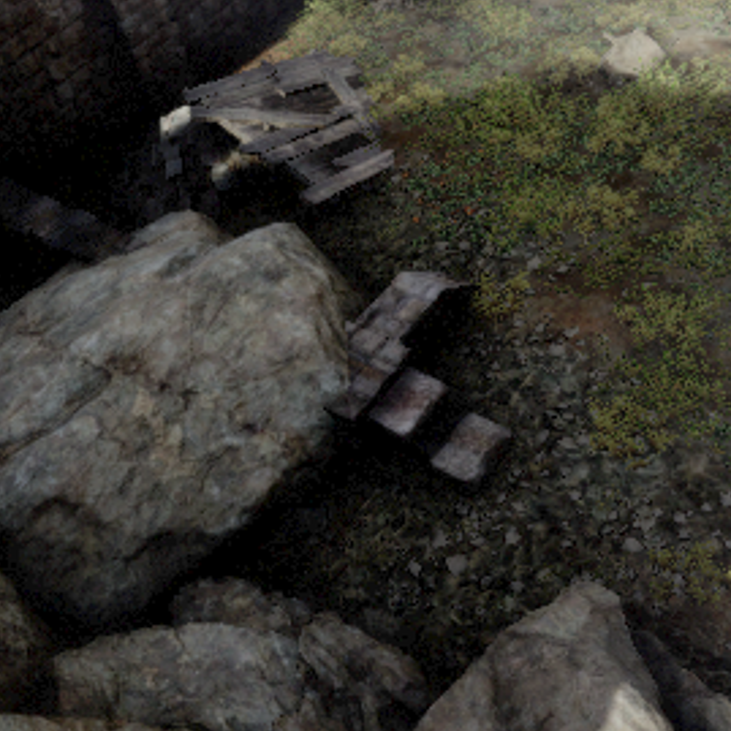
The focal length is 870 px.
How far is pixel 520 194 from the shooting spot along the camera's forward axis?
43.5ft

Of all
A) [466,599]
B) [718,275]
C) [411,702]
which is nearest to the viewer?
[411,702]

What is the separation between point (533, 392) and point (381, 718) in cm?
454

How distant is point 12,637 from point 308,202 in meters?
8.06

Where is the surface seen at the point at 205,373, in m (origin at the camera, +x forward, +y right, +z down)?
(11.05, -2.06, 0.04)

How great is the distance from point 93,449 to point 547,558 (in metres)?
5.46

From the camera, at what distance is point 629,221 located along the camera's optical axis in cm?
1308

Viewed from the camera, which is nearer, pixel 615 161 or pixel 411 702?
pixel 411 702

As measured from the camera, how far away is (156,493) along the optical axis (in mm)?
10746

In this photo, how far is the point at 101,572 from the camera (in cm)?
1053

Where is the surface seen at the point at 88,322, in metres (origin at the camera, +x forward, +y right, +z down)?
(12.19, -3.98, -0.67)

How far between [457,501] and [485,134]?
7.42 metres

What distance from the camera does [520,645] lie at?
830 centimetres

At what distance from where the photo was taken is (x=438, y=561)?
10.3 m

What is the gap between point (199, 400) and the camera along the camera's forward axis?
1098 cm

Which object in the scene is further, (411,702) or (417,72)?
(417,72)

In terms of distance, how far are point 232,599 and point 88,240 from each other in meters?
7.10

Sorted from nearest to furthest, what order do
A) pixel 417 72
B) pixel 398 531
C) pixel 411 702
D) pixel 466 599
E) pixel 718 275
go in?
pixel 411 702 < pixel 466 599 < pixel 398 531 < pixel 718 275 < pixel 417 72

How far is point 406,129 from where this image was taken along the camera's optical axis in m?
16.1

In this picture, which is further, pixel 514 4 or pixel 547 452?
pixel 514 4

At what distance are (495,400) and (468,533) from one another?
6.16ft

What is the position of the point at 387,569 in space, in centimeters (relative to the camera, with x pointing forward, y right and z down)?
(1044, 19, 219)

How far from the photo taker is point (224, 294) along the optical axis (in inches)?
456
